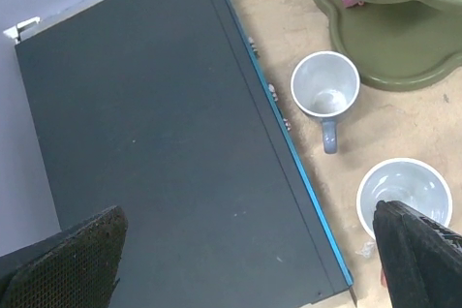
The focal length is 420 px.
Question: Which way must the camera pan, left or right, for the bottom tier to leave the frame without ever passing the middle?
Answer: left

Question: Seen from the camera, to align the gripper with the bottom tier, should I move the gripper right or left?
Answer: right

